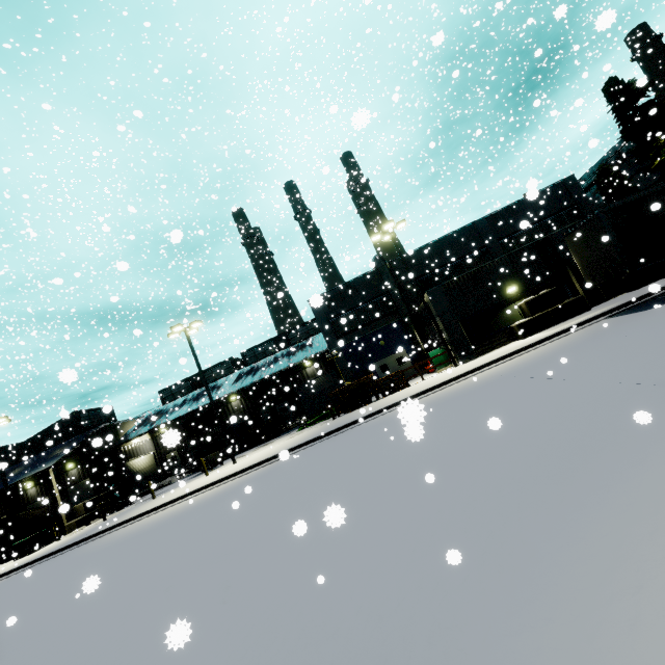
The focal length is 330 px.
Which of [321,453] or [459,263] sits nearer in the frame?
[321,453]

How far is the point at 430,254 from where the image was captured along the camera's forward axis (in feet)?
95.9

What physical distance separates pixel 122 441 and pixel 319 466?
31.3 m

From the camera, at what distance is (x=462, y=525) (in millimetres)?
3902

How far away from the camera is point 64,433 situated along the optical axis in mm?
33938

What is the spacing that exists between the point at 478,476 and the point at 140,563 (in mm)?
8927

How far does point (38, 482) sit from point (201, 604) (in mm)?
41704

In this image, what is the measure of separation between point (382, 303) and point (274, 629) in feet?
88.8

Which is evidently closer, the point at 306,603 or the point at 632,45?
the point at 306,603

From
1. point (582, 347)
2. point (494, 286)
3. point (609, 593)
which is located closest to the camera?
point (609, 593)

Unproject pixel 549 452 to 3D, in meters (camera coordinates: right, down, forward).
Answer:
(3.09, 1.71, 4.75)

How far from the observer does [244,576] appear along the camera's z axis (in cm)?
516

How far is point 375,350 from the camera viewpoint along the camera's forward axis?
29047 millimetres

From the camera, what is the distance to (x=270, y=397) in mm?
37406

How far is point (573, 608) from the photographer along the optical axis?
2.33 meters

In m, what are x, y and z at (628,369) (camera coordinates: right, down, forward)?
(6.07, 0.76, 6.83)

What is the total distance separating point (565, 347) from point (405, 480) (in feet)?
32.0

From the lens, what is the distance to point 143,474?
118 ft

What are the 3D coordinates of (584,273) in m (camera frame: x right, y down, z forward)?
(11.33, -2.64, 14.95)

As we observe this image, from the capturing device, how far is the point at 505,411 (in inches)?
300

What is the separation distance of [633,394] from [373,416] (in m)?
11.6

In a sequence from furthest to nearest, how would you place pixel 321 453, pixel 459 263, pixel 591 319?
pixel 459 263 → pixel 591 319 → pixel 321 453
